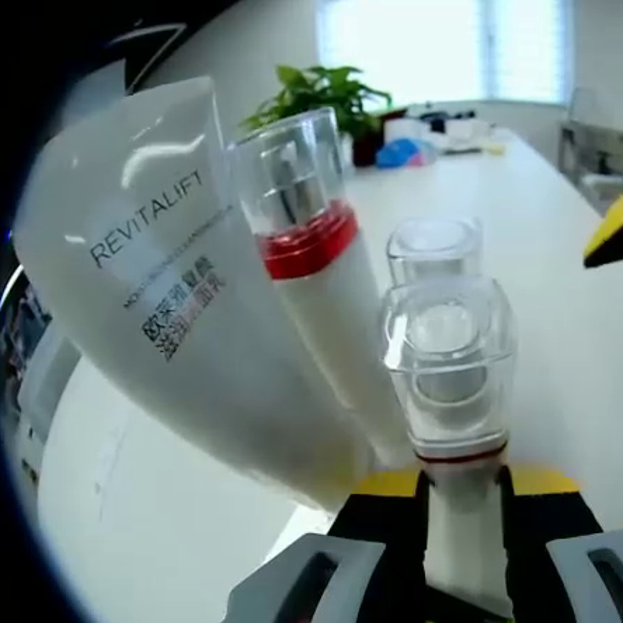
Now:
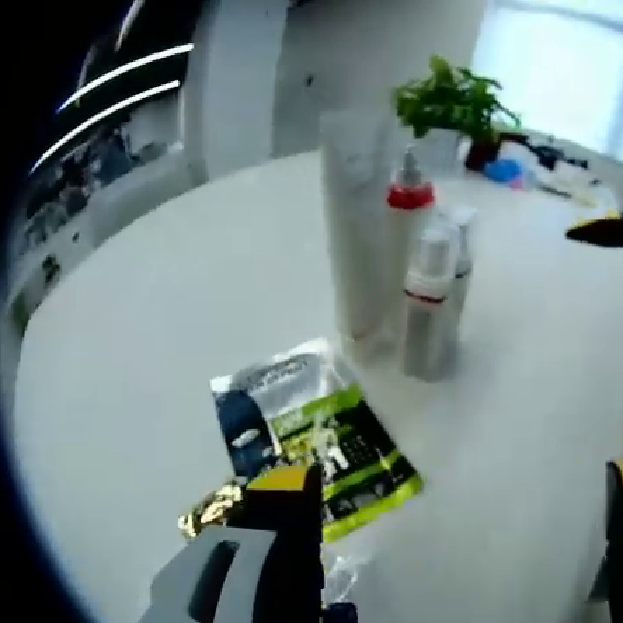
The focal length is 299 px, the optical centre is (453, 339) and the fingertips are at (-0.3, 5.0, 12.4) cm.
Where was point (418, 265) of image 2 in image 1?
[430, 407]
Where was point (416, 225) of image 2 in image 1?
[345, 283]
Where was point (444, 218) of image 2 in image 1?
[402, 259]
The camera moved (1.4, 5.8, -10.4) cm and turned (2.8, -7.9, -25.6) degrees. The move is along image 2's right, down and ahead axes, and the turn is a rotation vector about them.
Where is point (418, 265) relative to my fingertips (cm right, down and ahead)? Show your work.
Same point in image 1: (430, 407)
Lens distortion: small
Without the rotation = (430, 407) rotated by (-2.8, 7.9, 25.6) degrees = (439, 414)
Parallax in y = 414 − 265 = 149 px
Pixels from centre = 414 − 339 = 75 px
Depth = (focal length × move down − pixels from centre × move ahead) ÷ parallax = (299 × 5.8 − 75 × (-10.4)) ÷ 149 = (1734.2 − (-780)) ÷ 149 = 2514.2 ÷ 149 = 16.9 cm
Right of the camera = (x − centre x) × depth ÷ focal length = (418 − 453) × 16.9 ÷ 299 = -2.0 cm
Down from the camera = (y − centre y) × depth ÷ focal length = (265 − 339) × 16.9 ÷ 299 = -4.2 cm
From the fingertips = (right, down, depth) − fingertips = (-2.0, -4.2, 16.9) − (-0.3, 5.0, 12.4) = (-1.7, -9.2, 4.5) cm
Is that point where the fingertips would close? no
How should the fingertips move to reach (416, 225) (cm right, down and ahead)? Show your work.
Same point in image 1: (345, 283)
Lens distortion: too large to triangulate
Depth by eye ≈ 20.5 cm
Right of the camera ≈ -2.7 cm
Down from the camera ≈ -8.3 cm
From the fingertips = (right, down, depth) − fingertips = (-2.7, -8.3, 20.5) − (-0.3, 5.0, 12.4) = (-2.4, -13.3, 8.1) cm
Is that point where the fingertips would close? no
